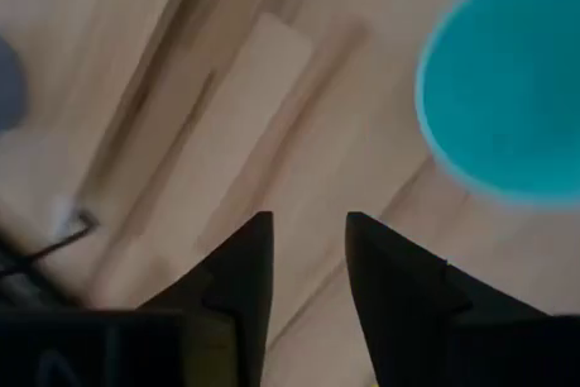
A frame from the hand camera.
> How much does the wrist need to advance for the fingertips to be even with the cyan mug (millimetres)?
114 mm
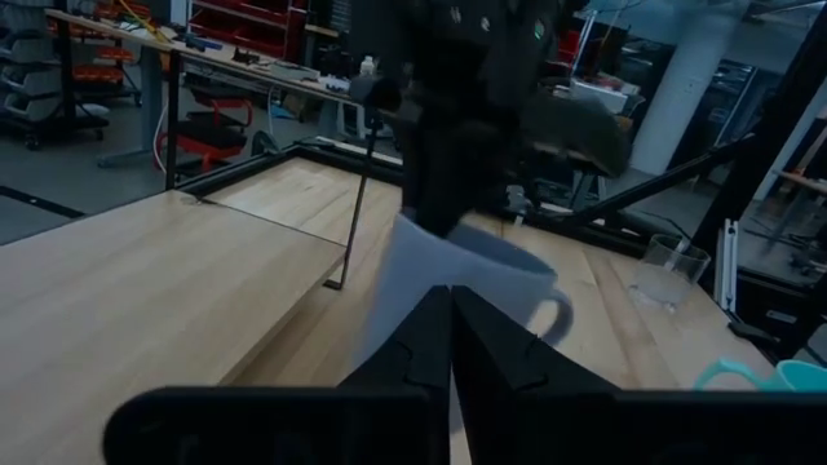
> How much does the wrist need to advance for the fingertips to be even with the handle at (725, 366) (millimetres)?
168 mm
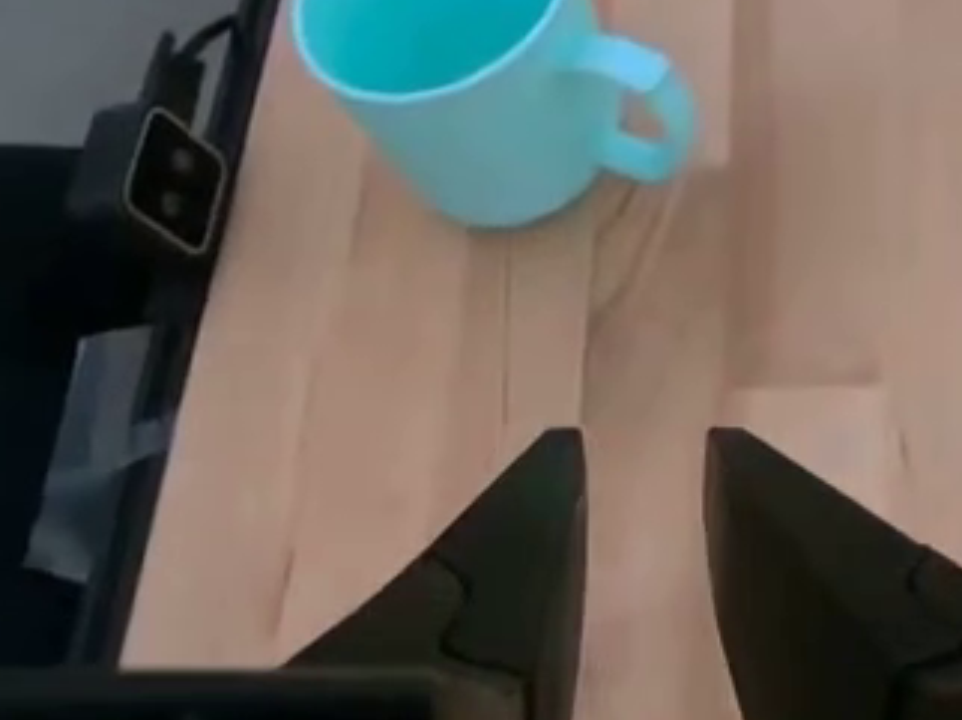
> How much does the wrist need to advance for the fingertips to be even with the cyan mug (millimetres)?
243 mm
